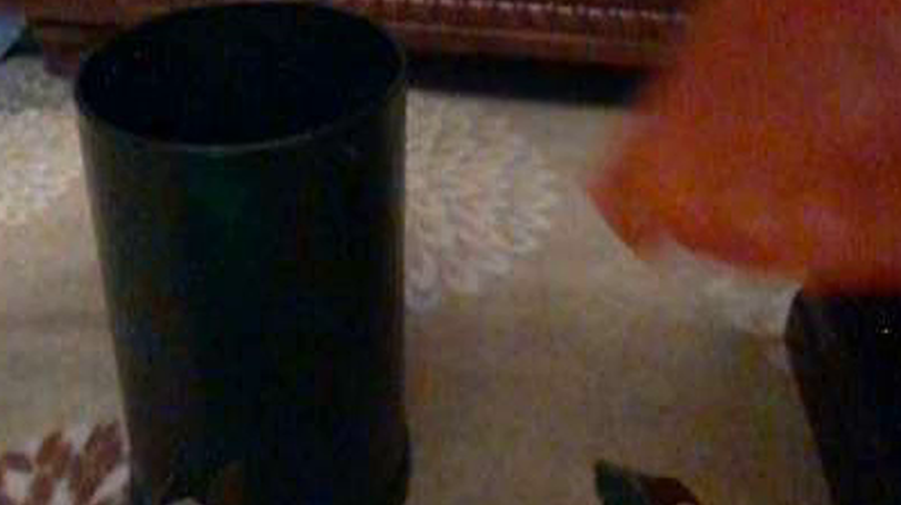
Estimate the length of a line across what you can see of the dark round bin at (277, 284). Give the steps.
Actual size ≈ 19.1 cm
Opposite edges: (105, 287), (401, 283)
Size in the image = √((401 − 105)² + (287 − 283)²) = 296 px
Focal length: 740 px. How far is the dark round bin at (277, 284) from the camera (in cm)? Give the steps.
Depth = focal length × actual size / size in the image = 740 × 19.1 / 296 = 47.8 cm
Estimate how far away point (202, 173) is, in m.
0.40
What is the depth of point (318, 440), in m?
0.48
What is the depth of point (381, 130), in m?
0.44
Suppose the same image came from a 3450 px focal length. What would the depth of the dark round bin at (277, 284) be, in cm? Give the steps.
Depth = focal length × actual size / size in the image = 3450 × 19.1 / 296 = 222.6 cm
